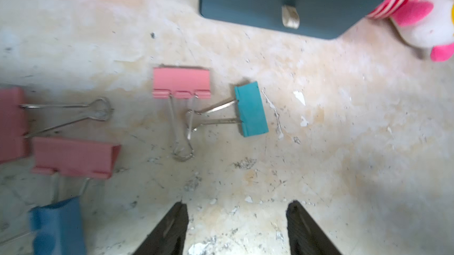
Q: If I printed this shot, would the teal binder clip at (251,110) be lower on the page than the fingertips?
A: no
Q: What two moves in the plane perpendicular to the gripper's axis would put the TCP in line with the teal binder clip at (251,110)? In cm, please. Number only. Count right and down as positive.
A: 1.0, -0.6
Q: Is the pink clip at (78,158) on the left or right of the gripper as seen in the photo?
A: left
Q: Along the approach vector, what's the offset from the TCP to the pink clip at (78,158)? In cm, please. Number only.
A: 4.1
